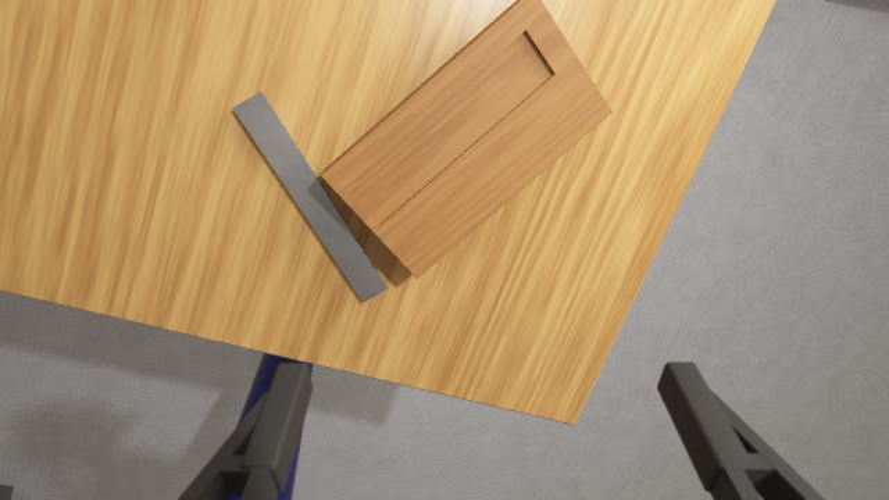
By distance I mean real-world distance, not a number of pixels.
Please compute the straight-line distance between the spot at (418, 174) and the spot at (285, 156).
0.093 m
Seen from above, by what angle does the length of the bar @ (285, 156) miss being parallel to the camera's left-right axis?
61°
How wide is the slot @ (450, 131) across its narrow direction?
0.034 m
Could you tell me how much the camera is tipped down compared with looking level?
71°
